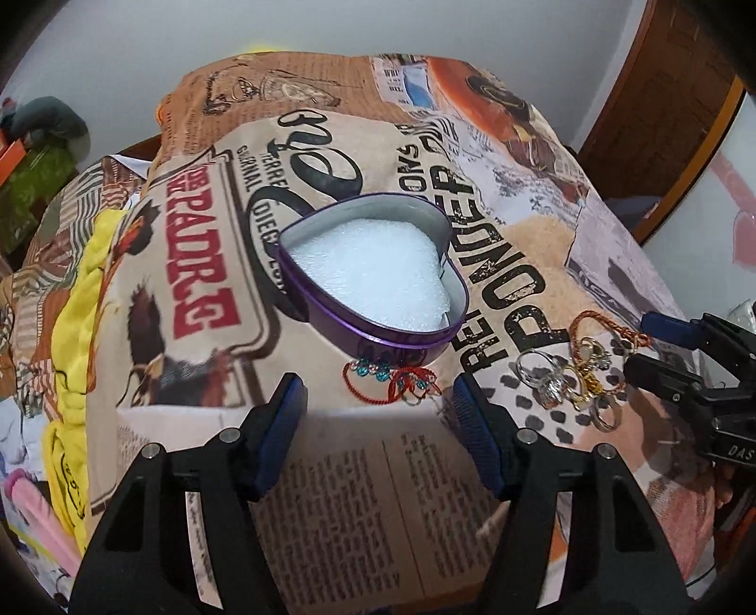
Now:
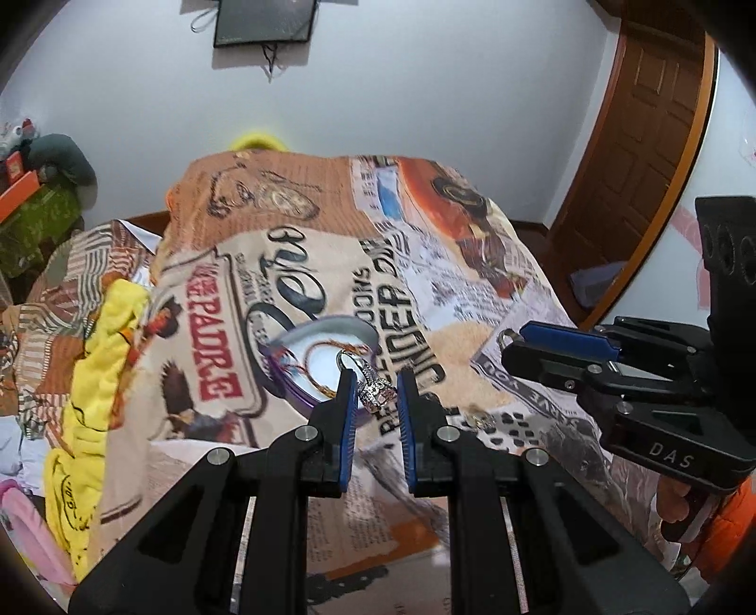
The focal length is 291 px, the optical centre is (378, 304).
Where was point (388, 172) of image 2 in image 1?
[416, 69]
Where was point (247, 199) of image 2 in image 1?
[252, 93]
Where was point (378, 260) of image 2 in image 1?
[426, 138]
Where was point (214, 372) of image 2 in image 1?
[197, 289]
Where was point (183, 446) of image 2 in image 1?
[151, 417]
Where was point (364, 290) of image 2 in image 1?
[413, 170]
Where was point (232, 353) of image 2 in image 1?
[226, 259]
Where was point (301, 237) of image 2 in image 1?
[322, 118]
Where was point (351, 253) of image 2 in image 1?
[388, 134]
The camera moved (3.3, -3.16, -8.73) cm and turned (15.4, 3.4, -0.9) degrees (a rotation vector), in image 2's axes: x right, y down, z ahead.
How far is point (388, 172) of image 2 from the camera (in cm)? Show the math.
In image 1: (416, 69)
Lens distortion: too large to triangulate
Estimated depth ≈ 70.5 cm
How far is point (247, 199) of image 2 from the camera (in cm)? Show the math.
In image 1: (252, 93)
Lens distortion: too large to triangulate
Estimated depth ≈ 47.2 cm
